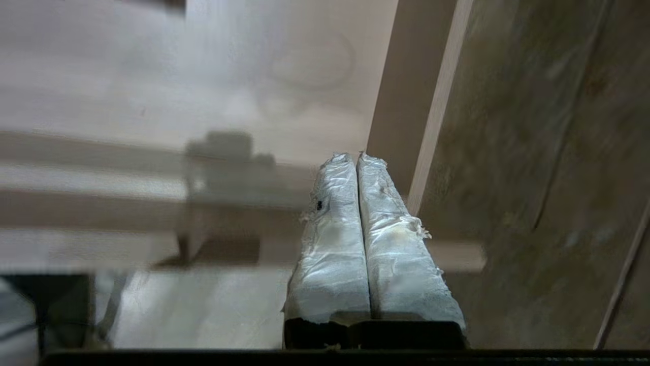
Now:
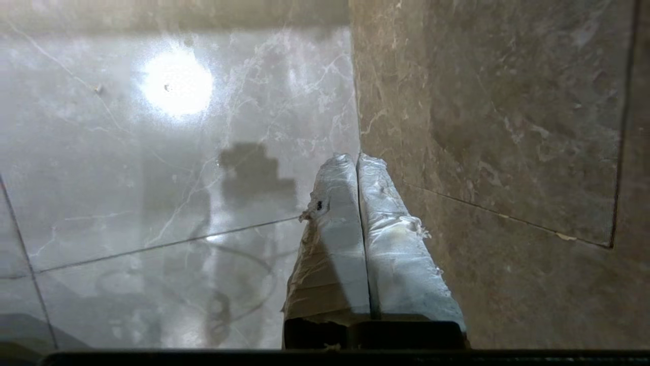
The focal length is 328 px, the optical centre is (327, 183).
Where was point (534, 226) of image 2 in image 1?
[492, 209]
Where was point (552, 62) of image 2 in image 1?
[537, 84]
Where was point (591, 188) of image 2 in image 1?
[539, 181]
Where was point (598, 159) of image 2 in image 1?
[549, 159]
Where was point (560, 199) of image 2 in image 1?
[516, 188]
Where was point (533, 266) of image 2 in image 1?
[483, 241]
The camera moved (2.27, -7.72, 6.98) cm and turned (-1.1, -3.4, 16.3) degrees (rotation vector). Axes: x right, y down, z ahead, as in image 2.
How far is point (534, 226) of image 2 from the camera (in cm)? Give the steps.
In image 1: (492, 209)
Lens distortion: small
Corrected for the turn = (492, 209) rotated by (1.1, 3.4, -16.3) degrees = (517, 152)
Parallax in y = 152 - 226 = -74 px
Pixels from centre = 152 - 183 = -31 px
Depth = (focal length * move down - pixels from centre * move ahead) / parallax = (328 * (-7.72) - (-31) * 6.98) / (-74) = (-2532.16 - (-216.38)) / (-74) = -2315.78 / (-74) = 31.3 cm
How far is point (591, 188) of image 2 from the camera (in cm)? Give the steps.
In image 1: (539, 181)
Lens distortion: small
Corrected for the turn = (539, 181) rotated by (1.1, 3.4, -16.3) degrees = (557, 110)
Parallax in y = 110 - 188 = -78 px
Pixels from centre = 110 - 183 = -73 px
Depth = (focal length * move down - pixels from centre * move ahead) / parallax = (328 * (-7.72) - (-73) * 6.98) / (-78) = (-2532.16 - (-509.54)) / (-78) = -2022.62 / (-78) = 25.9 cm
